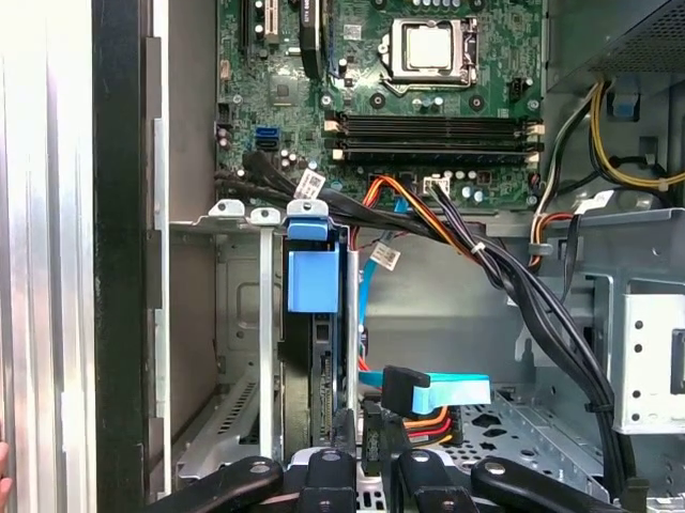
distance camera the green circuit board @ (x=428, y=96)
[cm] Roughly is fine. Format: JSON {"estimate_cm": 32}
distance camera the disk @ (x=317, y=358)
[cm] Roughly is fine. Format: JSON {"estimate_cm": 19}
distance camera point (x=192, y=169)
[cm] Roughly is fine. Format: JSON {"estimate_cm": 25}
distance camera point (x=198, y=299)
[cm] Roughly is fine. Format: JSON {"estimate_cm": 29}
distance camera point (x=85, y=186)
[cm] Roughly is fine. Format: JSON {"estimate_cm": 33}
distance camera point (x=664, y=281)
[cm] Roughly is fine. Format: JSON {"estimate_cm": 20}
